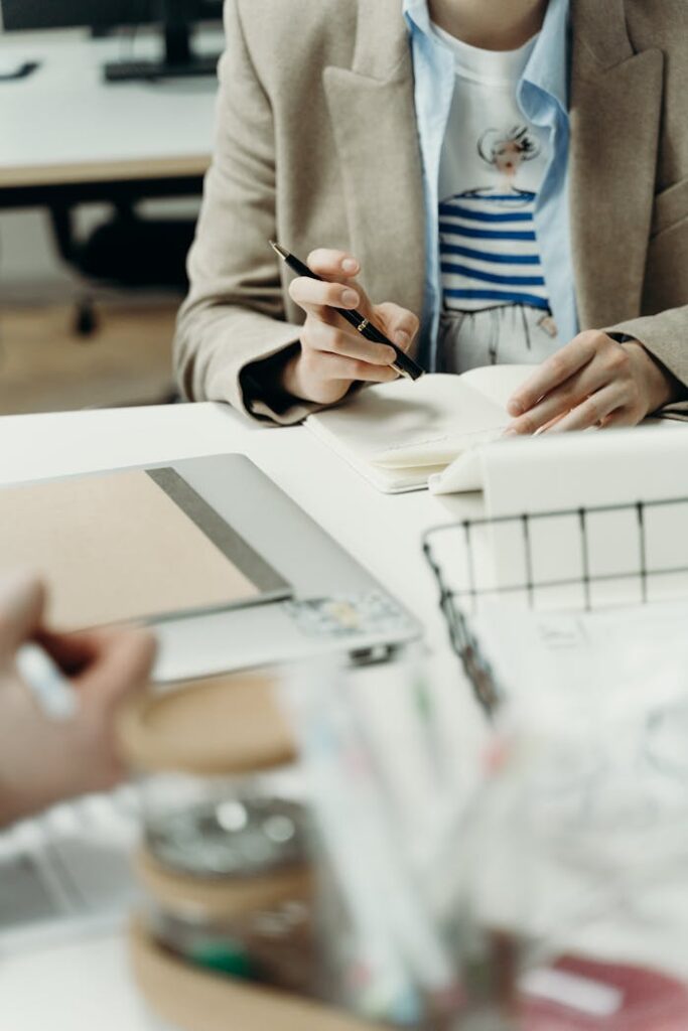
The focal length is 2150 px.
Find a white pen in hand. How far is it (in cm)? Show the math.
Location: (46, 683)
Opposite edges: (22, 645), (72, 719)
Span in the image = √((72 − 22)² + (719 − 645)²) = 89 px
Real span ≈ 4.3 cm
Distance = focal length × real span / span in the image = 2150 × 4.3 / 89 = 103.9 cm
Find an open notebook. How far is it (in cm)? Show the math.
Location: (421, 425)
Opposite edges: (334, 449), (530, 374)
Span in the image = √((530 − 334)² + (449 − 374)²) = 210 px
Real span ≈ 15.6 cm
Distance = focal length × real span / span in the image = 2150 × 15.6 / 210 = 159.7 cm
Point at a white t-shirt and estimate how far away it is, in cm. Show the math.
Location: (491, 215)
Opposite edges: (488, 51), (495, 360)
Span in the image = √((495 − 488)² + (360 − 51)²) = 309 px
Real span ≈ 27.6 cm
Distance = focal length × real span / span in the image = 2150 × 27.6 / 309 = 192.0 cm
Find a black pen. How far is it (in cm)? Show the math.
Location: (357, 318)
Opposite edges: (270, 241), (419, 377)
Span in the image = √((419 − 270)² + (377 − 241)²) = 202 px
Real span ≈ 15.1 cm
Distance = focal length × real span / span in the image = 2150 × 15.1 / 202 = 160.7 cm
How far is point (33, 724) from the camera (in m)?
1.031
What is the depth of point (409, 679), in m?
0.973
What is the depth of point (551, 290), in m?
1.916
